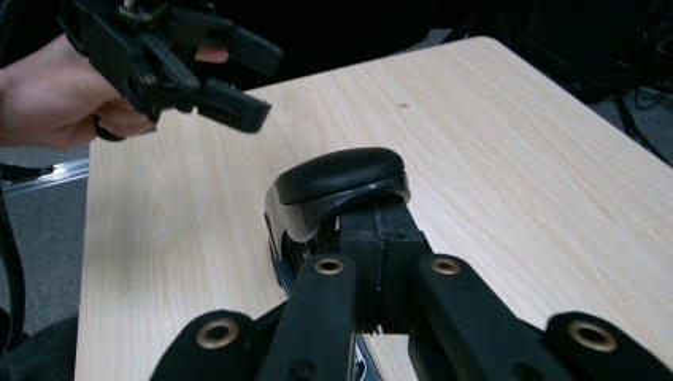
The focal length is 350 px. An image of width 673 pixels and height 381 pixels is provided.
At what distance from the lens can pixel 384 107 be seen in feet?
1.47

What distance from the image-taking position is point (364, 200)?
106 mm

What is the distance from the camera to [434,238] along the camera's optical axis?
32.6cm

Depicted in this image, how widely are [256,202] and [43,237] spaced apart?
1069mm

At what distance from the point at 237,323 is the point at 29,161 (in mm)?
1543

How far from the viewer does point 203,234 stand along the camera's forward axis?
330 mm

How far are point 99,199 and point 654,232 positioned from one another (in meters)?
0.55

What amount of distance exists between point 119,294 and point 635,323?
0.43 m

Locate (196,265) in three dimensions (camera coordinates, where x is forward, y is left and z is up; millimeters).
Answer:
(310, 126, -68)

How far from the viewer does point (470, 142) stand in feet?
1.33

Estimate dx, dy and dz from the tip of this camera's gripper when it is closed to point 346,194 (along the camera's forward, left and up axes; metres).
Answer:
(-0.007, 0.006, 0.005)

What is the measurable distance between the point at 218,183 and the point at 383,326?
1.046 feet

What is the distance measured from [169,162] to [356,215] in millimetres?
353

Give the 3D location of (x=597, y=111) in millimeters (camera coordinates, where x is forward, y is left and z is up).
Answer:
(1407, -1075, 322)

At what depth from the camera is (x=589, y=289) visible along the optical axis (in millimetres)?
293

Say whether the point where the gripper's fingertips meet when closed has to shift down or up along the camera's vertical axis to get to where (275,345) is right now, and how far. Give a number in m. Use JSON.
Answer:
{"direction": "down", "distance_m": 0.017}

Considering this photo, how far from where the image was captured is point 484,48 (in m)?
0.54

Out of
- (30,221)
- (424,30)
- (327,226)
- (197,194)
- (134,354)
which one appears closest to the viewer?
(327,226)

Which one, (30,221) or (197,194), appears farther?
(30,221)

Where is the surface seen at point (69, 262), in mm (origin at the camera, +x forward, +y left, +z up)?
(990, 772, -210)

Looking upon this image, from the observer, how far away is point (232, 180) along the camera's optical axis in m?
0.37

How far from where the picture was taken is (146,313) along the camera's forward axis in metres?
0.28

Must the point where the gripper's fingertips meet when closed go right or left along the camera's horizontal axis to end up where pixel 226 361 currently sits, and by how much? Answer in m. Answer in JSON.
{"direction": "left", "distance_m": 0.026}

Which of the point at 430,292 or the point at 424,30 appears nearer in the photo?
the point at 430,292

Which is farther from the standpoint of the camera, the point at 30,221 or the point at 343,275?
the point at 30,221

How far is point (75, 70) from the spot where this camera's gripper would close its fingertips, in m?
0.20

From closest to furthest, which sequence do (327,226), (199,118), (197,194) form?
(327,226) → (197,194) → (199,118)
